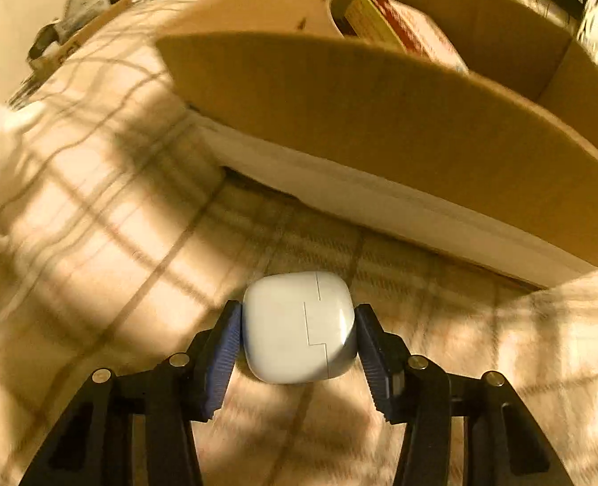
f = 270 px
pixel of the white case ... (299,326)
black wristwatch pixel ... no black wristwatch in this image
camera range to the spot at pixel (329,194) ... 11.2 cm
